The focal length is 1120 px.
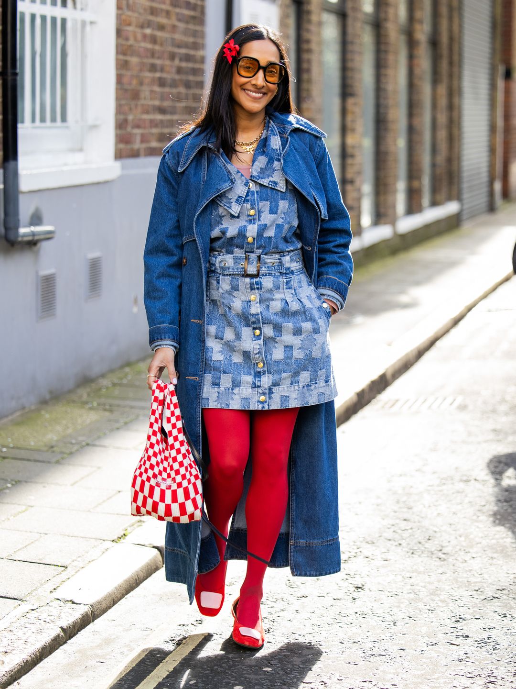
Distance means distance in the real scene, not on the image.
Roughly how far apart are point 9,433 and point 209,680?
308 centimetres

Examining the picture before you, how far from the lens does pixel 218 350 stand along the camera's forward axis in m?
3.55

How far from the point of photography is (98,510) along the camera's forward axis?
16.2 ft

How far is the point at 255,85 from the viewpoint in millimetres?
3514

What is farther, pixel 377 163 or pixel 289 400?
pixel 377 163

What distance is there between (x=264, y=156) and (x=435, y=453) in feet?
10.3

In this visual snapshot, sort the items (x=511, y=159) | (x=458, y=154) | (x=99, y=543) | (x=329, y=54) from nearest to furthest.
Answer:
(x=99, y=543) → (x=329, y=54) → (x=458, y=154) → (x=511, y=159)

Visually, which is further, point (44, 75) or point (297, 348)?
point (44, 75)

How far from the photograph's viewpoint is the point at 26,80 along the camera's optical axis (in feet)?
23.0

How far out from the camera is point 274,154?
11.7 feet

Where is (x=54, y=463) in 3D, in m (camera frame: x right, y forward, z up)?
(-1.04, 5.69, -0.61)

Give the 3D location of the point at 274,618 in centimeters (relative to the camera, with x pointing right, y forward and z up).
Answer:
(6, 402, -99)

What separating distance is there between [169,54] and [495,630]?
5872mm

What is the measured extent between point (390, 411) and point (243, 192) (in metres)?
4.06

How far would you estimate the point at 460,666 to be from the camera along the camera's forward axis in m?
3.60

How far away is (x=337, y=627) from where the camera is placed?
12.9ft

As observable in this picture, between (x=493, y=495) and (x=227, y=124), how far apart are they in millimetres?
2721

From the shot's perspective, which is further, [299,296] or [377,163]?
[377,163]

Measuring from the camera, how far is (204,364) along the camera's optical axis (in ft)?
11.7

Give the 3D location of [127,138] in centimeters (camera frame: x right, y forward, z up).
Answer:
(-95, 811, 149)

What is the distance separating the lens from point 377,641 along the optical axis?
3812mm

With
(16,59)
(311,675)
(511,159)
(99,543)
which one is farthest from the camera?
(511,159)

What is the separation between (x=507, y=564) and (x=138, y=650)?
1.64 metres
